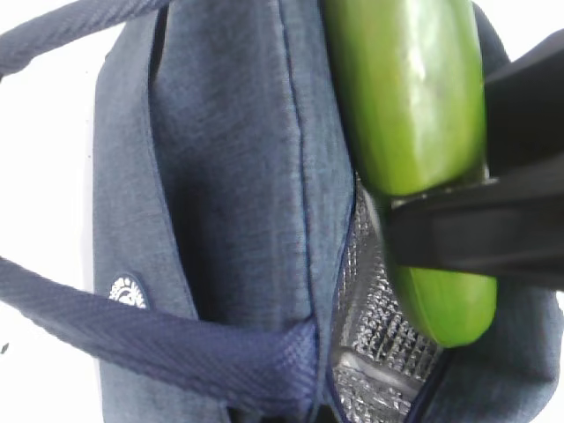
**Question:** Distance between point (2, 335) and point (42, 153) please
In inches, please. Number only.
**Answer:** 4.4

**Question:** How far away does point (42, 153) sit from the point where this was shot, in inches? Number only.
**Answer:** 10.9

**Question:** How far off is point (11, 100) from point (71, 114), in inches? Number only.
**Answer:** 1.4

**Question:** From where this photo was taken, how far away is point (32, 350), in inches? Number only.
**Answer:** 10.3

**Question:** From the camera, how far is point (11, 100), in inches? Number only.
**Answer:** 10.8

